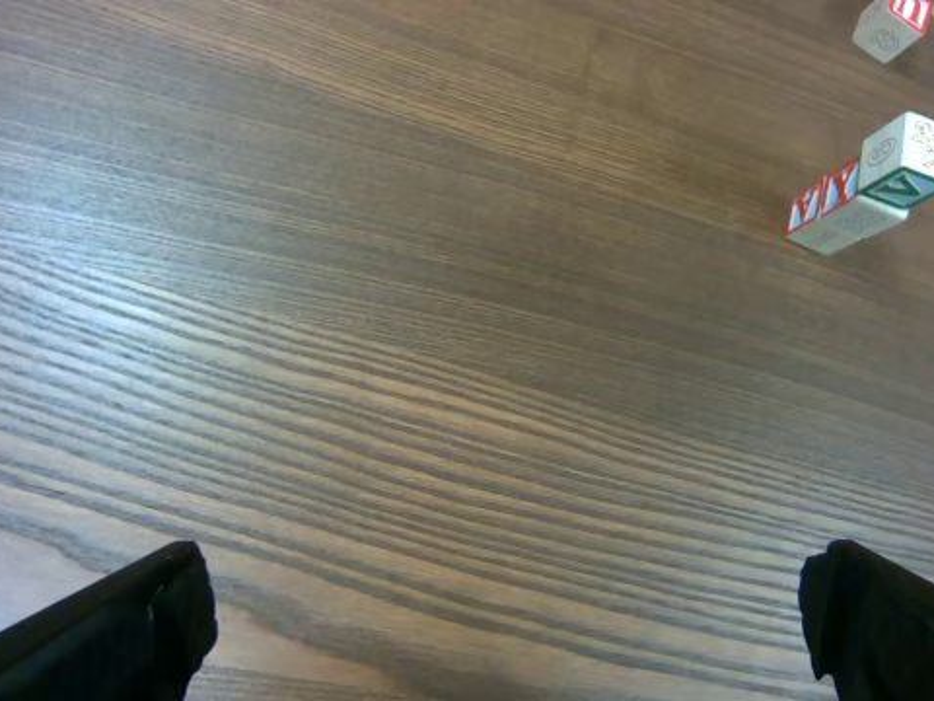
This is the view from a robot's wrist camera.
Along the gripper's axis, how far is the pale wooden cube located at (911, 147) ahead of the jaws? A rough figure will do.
Roughly 23 centimeters ahead of the tips.
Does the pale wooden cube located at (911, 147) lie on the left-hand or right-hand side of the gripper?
My answer: right.
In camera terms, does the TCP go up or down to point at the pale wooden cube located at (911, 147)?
It has to go up to point at the pale wooden cube located at (911, 147).
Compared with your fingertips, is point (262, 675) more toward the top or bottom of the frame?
Point (262, 675) is closer to the bottom edge than the fingertips.
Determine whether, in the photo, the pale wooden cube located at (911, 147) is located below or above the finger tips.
In the photo, the pale wooden cube located at (911, 147) is above the finger tips.
